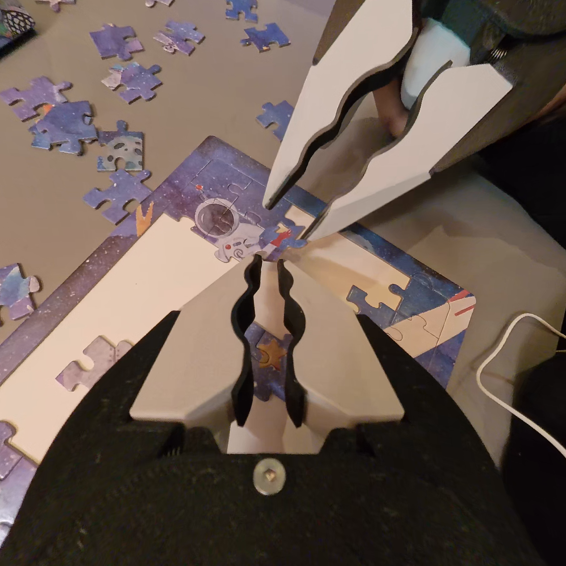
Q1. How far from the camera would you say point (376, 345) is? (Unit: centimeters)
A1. 8.4 centimeters from the camera.

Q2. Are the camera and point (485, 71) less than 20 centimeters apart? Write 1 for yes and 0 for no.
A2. 1

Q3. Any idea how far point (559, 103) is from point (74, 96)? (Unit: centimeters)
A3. I get 30.8 centimeters.

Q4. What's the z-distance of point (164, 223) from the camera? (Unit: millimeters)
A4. That's 170 millimeters.

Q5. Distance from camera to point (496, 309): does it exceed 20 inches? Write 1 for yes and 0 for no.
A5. 0

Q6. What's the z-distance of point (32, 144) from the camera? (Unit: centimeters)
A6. Around 17.2 centimeters.

